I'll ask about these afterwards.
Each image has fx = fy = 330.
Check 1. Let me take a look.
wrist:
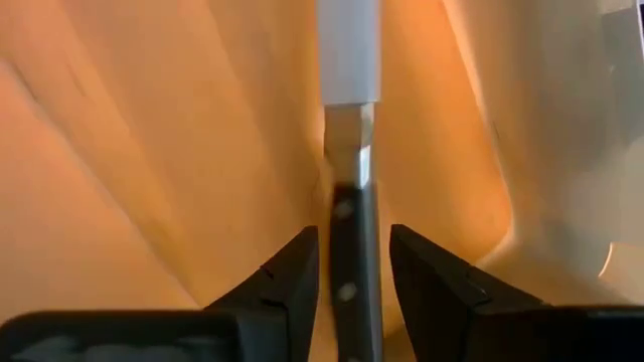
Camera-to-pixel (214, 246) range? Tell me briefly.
Its depth is about 13.5 cm.

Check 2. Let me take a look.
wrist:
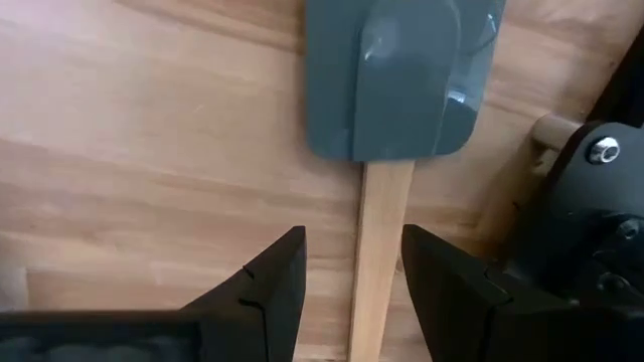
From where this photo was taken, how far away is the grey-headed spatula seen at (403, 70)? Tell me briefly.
Somewhere near 10.4 cm.

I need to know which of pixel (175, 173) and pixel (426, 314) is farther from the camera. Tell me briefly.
I think pixel (175, 173).

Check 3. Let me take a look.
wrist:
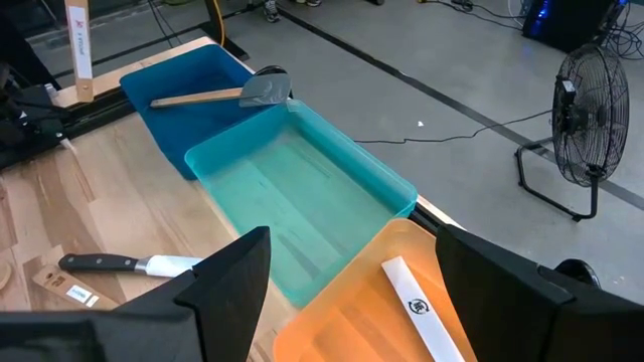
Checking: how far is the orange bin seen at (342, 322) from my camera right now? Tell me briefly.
That's 34.3 cm.

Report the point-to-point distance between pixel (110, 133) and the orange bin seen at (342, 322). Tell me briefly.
My estimate is 51.6 cm.

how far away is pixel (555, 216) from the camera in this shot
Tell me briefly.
Approximately 138.0 cm.

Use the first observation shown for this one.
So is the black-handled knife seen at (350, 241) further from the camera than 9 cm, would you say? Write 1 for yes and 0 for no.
1

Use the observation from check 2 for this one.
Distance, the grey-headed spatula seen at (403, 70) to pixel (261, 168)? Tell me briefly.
roughly 6.0 cm

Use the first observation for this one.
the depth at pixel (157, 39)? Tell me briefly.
I'd estimate 11.6 cm.

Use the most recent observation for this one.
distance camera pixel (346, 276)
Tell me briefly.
That's 32.4 cm.

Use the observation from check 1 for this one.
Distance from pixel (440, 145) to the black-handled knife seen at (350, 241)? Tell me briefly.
Estimated: 8.1 cm.

